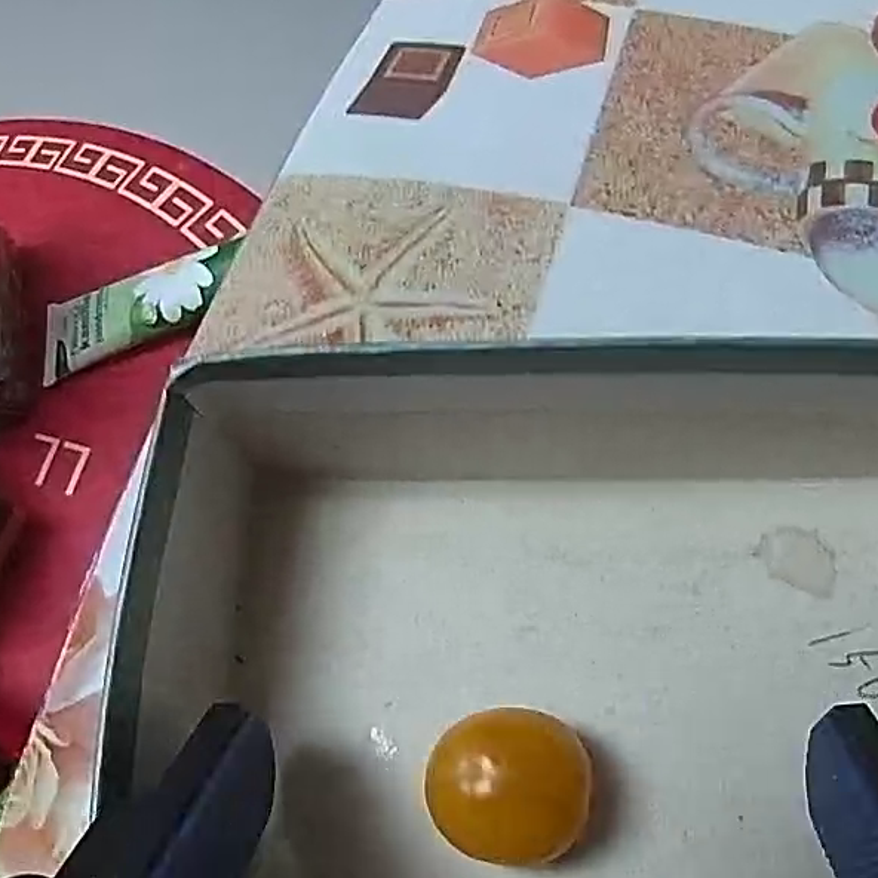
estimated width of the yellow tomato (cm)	2.3
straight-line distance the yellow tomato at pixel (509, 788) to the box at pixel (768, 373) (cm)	6.4
